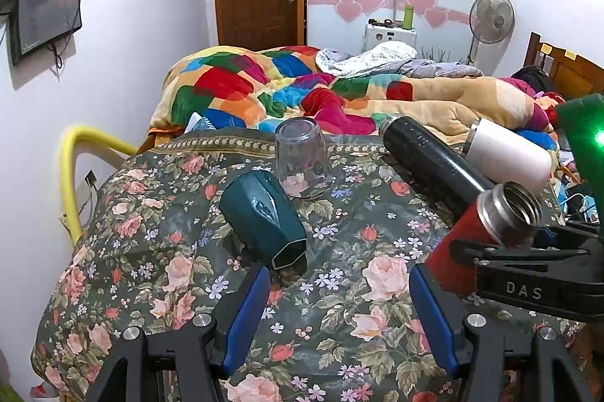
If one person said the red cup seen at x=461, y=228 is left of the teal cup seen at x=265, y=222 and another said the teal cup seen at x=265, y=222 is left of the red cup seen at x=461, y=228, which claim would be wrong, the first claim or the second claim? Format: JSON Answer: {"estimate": "the first claim"}
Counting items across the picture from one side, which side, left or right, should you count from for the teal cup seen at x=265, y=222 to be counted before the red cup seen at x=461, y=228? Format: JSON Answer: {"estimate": "left"}
